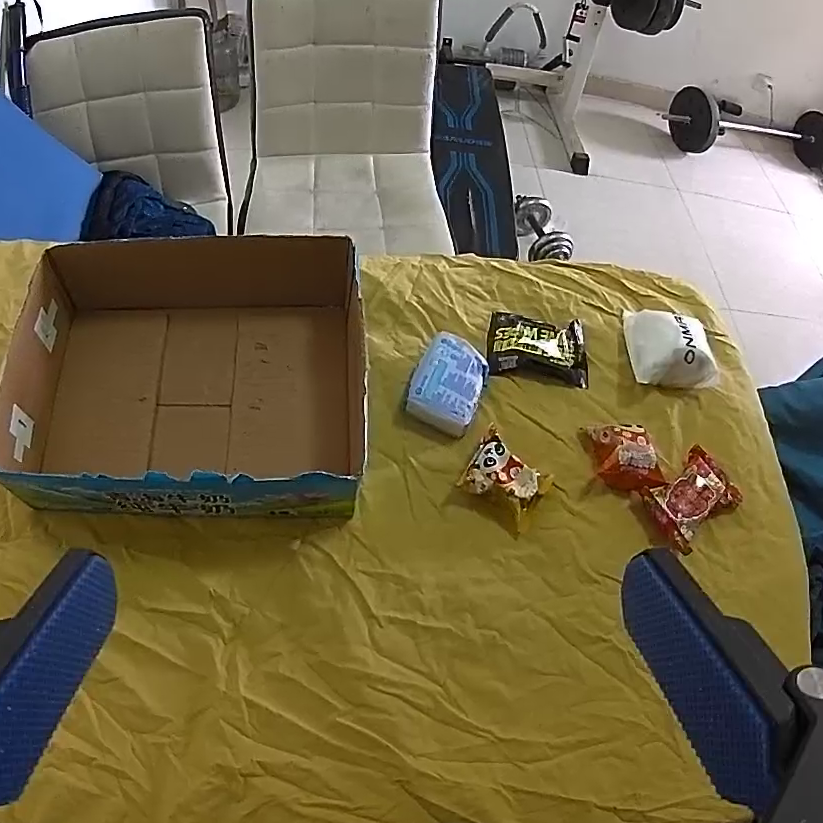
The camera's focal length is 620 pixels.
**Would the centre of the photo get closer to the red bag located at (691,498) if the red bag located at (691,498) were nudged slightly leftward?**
Yes.

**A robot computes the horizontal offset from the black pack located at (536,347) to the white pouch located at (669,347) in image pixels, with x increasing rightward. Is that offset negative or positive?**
Positive.

